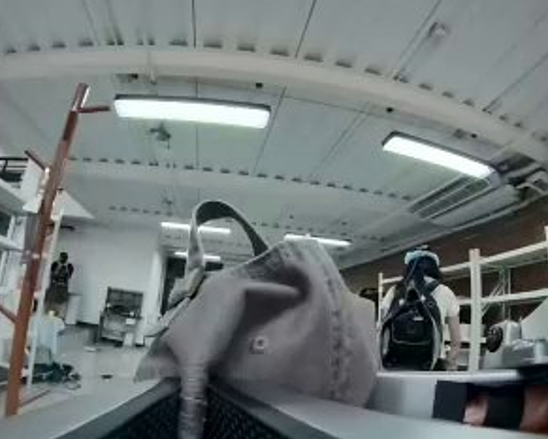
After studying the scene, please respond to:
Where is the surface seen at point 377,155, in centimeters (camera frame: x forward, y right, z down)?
(332.9, 119.9, -72.6)

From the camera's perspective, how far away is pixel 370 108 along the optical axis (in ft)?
8.38

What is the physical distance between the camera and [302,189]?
4.12 meters

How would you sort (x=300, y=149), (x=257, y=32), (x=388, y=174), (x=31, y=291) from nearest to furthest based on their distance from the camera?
(x=31, y=291) → (x=257, y=32) → (x=300, y=149) → (x=388, y=174)

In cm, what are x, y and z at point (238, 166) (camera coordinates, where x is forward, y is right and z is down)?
(368.0, -44.7, -68.9)

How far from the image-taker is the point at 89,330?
4.21 metres

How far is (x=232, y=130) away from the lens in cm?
291.6

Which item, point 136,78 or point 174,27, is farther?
point 136,78

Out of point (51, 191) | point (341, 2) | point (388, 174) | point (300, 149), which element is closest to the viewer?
point (51, 191)

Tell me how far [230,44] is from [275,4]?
44.2 cm

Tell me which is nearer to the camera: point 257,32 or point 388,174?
point 257,32

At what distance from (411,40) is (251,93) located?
51.14 inches

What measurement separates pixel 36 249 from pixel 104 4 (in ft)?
5.97

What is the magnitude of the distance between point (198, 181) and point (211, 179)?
184 millimetres

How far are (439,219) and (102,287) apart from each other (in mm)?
5743

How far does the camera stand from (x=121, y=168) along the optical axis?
11.387ft

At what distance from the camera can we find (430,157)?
8.393 ft

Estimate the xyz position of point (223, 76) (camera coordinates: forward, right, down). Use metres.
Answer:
(1.955, -0.327, -1.051)

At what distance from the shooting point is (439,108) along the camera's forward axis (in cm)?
231.4

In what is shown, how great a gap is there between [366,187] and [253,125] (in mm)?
2436

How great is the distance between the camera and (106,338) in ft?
14.35

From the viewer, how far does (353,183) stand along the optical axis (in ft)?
13.39

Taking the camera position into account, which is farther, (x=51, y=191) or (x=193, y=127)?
(x=193, y=127)
